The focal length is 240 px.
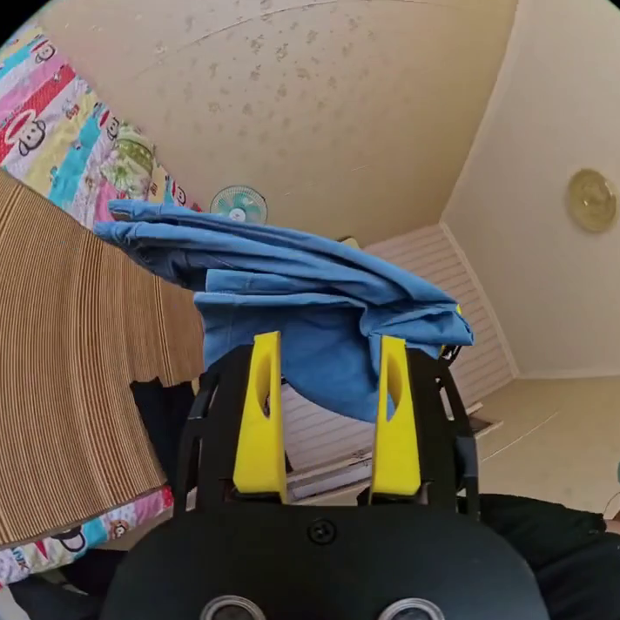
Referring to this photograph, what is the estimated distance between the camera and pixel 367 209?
8.311ft

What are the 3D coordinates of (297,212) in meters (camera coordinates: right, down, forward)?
(-0.131, -0.918, 2.239)

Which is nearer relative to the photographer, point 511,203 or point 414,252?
point 511,203

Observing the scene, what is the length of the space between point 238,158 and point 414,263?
2.487m

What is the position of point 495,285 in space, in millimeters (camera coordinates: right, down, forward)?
(2314, -383, 2533)

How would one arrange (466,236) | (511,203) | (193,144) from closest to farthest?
(193,144) < (511,203) < (466,236)

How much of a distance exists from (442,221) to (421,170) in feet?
4.079

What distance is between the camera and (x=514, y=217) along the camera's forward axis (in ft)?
5.957

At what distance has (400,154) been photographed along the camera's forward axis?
191.3 cm

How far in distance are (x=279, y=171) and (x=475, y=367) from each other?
3.173 meters

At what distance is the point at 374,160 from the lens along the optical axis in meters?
1.926

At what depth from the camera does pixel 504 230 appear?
2.024 meters

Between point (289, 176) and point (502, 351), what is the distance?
335.7 centimetres

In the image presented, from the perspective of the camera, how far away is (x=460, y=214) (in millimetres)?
2658

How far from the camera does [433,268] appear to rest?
3.024 metres

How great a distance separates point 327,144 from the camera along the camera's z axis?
1657 mm

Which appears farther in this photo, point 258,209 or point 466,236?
point 466,236

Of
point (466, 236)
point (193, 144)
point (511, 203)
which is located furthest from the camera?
point (466, 236)

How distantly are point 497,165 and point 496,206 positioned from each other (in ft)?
1.530

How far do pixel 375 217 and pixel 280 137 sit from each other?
156.0cm

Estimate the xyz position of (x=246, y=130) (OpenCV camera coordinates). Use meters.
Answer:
(-0.427, -1.162, 1.336)

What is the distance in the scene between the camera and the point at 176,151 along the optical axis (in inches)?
48.96

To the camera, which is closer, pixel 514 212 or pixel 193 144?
pixel 193 144
